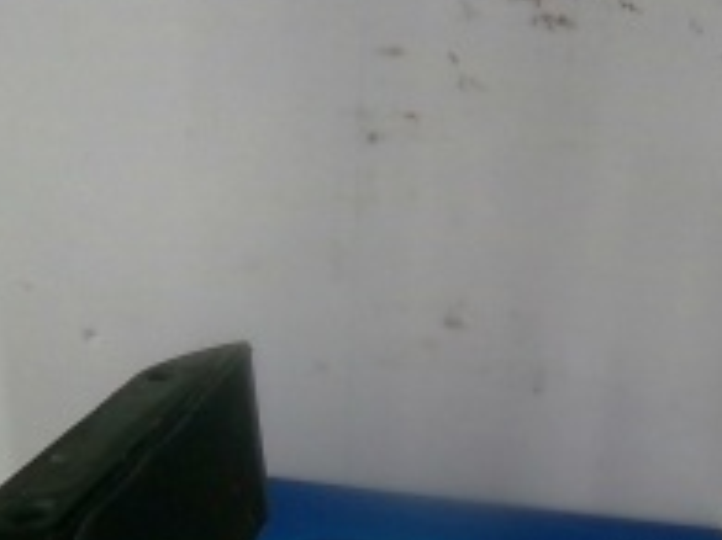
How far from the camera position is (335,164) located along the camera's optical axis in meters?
0.32

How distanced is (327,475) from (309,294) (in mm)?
79

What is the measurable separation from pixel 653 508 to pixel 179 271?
0.21 metres

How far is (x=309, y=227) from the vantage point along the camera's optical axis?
1.068 feet

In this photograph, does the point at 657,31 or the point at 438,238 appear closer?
the point at 657,31

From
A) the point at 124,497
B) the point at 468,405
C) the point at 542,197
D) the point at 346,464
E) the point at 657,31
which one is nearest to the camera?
the point at 124,497

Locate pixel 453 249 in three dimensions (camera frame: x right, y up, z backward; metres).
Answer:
(0.036, 0.008, -0.310)

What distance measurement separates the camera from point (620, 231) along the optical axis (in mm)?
289

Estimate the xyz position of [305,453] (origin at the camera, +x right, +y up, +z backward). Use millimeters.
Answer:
(-22, -78, -346)

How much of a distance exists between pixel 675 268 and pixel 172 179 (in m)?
0.20

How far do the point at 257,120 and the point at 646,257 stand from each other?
0.512 feet

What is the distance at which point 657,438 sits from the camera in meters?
0.30

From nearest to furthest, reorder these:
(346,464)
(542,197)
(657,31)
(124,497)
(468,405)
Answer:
(124,497)
(657,31)
(542,197)
(468,405)
(346,464)

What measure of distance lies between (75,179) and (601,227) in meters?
0.21

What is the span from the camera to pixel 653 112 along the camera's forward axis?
27.8 cm

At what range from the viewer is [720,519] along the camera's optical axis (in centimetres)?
29.7

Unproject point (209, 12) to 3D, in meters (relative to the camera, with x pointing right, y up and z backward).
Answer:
(-0.054, 0.094, -0.321)

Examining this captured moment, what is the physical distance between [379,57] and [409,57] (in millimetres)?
11

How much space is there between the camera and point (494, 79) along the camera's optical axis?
0.29 metres

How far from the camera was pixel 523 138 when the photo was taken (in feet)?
0.96

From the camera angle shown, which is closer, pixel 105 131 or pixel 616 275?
pixel 616 275

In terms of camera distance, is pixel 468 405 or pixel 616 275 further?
pixel 468 405

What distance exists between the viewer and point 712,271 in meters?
0.28
